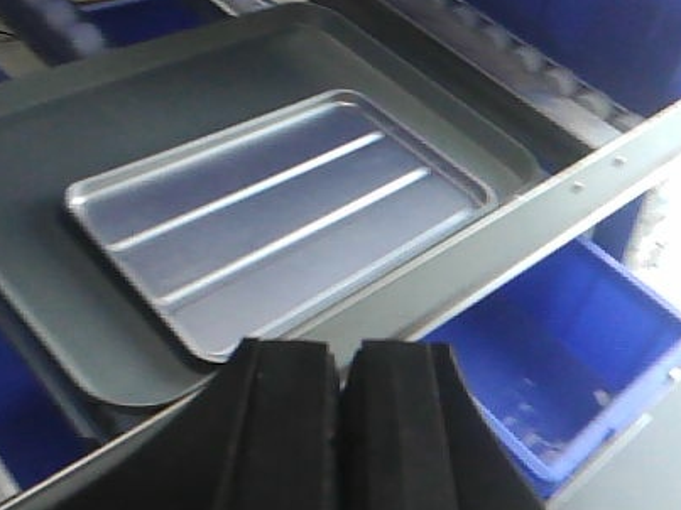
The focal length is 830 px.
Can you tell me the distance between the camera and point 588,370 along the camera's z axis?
1.146 meters

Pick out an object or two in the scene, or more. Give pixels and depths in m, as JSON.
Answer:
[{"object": "silver tray", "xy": [281, 215], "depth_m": 0.486}, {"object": "shelf", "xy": [563, 350], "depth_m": 1.160}]

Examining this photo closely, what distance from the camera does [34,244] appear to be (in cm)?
42.9

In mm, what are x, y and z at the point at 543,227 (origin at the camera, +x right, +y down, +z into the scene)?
(121, -17, 497)

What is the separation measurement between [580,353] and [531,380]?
0.076 meters

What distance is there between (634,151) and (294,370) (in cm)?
51.1

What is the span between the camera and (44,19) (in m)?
0.647

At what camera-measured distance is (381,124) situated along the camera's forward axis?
57.6cm

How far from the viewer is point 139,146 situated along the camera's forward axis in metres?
0.507

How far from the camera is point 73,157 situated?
19.18 inches

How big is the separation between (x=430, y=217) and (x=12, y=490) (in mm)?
284

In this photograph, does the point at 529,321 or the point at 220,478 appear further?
the point at 529,321

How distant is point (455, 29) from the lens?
67.5 centimetres

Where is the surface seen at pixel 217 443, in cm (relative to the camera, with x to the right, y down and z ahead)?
(-1.3, 2.0, 8.8)

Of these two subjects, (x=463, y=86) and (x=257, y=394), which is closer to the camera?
(x=257, y=394)

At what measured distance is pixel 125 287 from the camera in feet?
1.375

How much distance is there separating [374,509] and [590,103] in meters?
0.621

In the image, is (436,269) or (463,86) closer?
(436,269)
